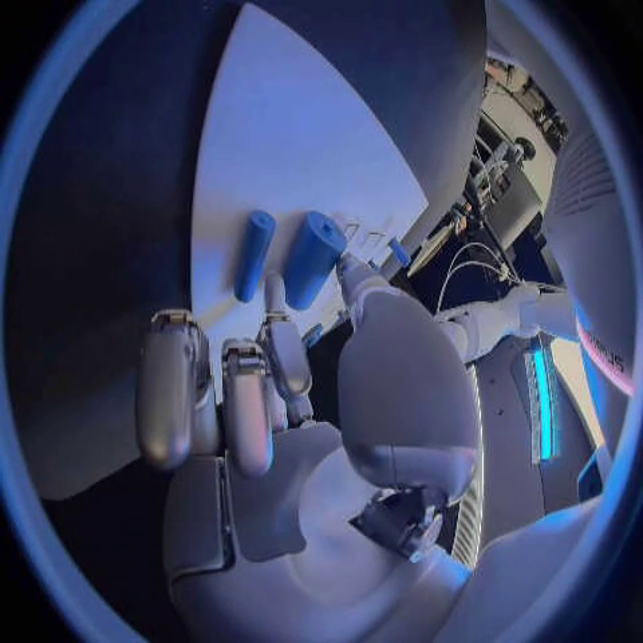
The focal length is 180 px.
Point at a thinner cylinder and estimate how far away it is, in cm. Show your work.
Pixel: (255, 255)
Edges: (240, 300), (264, 212)
Size in the image = sqrt((264 - 240)**2 + (300 - 212)**2) = 91 px
Actual size ~ 4.7 cm
Distance = focal length * actual size / size in the image = 180 * 4.7 / 91 = 9.3 cm
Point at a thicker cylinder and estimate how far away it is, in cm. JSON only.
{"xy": [311, 257], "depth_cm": 12.4}
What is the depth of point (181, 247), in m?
0.075
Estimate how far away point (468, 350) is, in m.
0.314
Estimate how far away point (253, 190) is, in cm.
7.9
